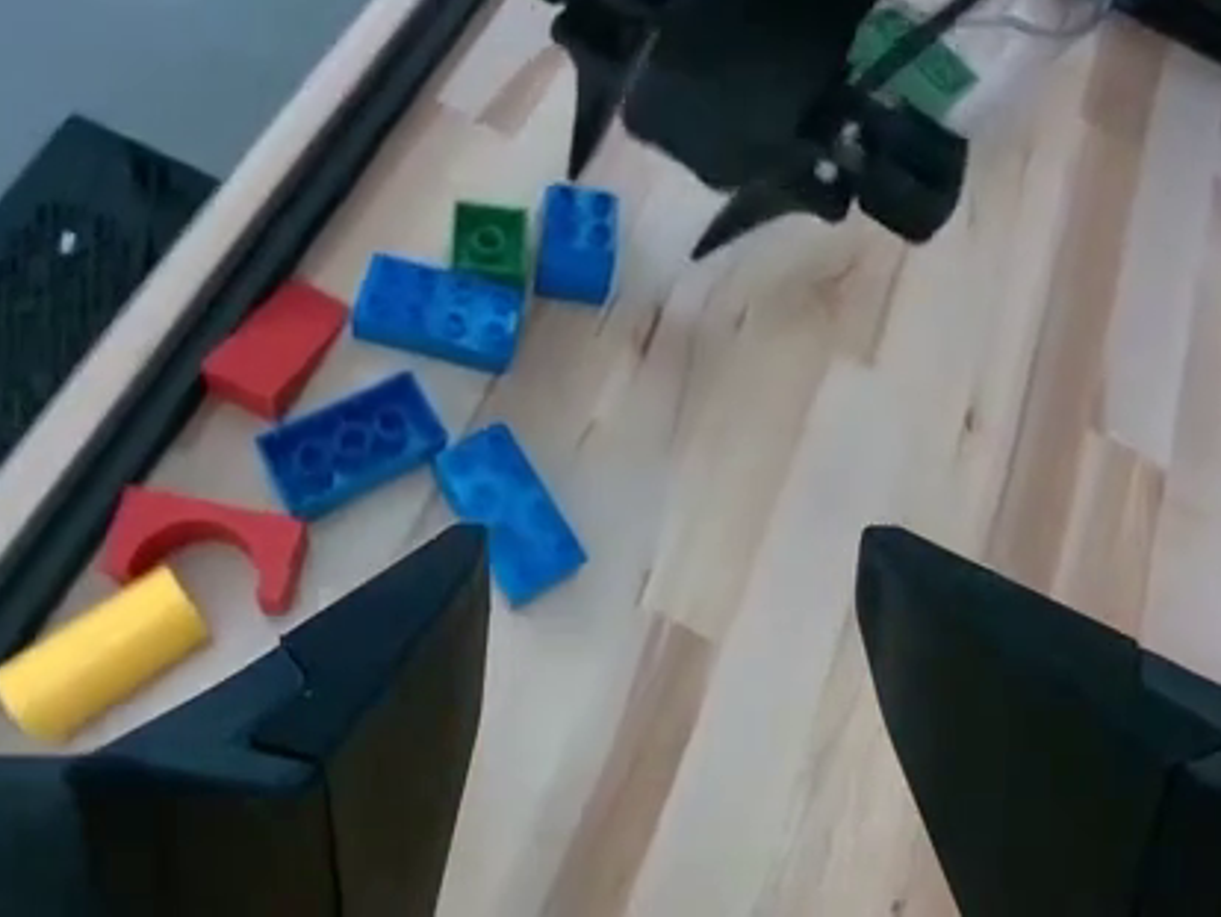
**Printing this photo line by line beginning at the top, would the yellow cylinder block seen at (89, 664) start printing later than the red block seen at (266, 358)?**
yes

**If the image is revealed gradually from the bottom up, which of the red block seen at (266, 358) or the yellow cylinder block seen at (89, 664) appears first?**
the yellow cylinder block

